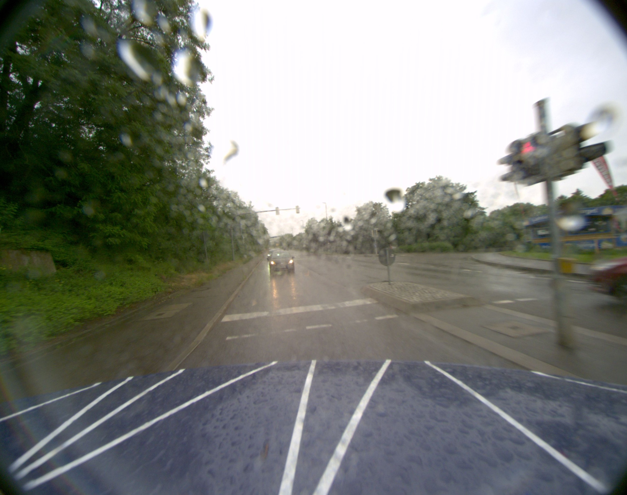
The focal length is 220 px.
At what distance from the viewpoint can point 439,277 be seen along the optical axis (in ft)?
33.5

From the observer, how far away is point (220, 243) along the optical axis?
71.9ft

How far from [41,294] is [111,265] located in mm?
4072

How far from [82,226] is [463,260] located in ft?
76.4

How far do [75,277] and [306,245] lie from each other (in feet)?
217

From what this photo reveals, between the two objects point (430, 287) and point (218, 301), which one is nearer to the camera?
point (218, 301)

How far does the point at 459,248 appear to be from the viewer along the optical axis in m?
40.0

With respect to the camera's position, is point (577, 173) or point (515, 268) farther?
point (515, 268)

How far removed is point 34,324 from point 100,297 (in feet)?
6.54

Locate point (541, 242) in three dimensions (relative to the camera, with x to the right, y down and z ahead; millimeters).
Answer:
(17148, -605, 16644)

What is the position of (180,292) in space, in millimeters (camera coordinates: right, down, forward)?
(-5834, 1848, 9562)

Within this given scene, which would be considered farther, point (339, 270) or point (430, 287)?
point (339, 270)

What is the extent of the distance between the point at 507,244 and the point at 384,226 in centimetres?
2100

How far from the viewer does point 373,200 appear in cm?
5515

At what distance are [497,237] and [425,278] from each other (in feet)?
134

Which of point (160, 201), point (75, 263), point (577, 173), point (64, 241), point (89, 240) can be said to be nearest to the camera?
point (577, 173)

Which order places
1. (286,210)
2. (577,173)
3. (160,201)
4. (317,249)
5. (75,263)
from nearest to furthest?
(577,173)
(75,263)
(160,201)
(286,210)
(317,249)

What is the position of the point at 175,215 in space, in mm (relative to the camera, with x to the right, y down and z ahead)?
(-8713, -2116, 13751)

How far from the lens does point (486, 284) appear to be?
320 inches

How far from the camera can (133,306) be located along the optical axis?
6.42 meters

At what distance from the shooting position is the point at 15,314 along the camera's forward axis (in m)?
4.16

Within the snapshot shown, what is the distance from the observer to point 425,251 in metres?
34.4

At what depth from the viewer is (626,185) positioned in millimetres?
57428
